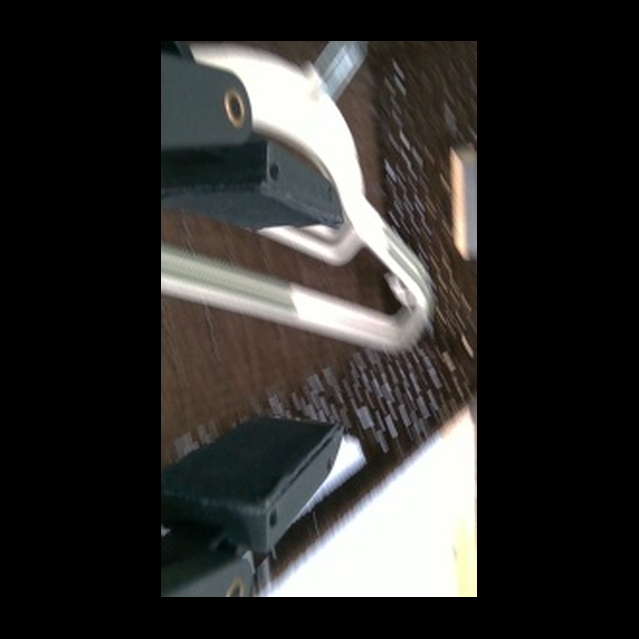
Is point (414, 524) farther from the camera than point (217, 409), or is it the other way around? point (414, 524)
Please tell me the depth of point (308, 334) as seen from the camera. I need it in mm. approximately 329 millimeters
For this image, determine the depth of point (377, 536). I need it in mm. approximately 451 millimeters
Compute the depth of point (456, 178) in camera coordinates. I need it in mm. approximately 309 millimeters
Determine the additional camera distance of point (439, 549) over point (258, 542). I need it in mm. approximately 472 millimeters
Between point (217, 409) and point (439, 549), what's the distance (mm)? approximately 407 millimeters
